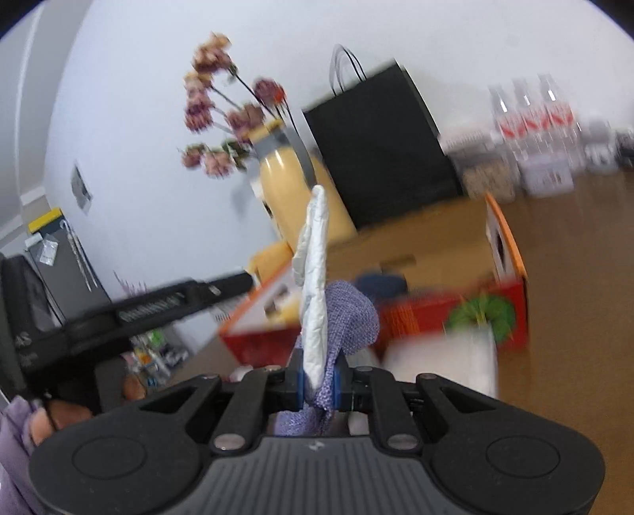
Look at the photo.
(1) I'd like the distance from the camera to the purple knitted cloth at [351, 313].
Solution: 14.9 cm.
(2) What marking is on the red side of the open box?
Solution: It has a green leaf-like picture on it.
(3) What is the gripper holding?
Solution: A purple cloth and a white crinkled item
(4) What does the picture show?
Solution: A black gripper holds soft purple and white items over a brown table, with an open red box, a black paper bag, flowers and clear bottles behind.
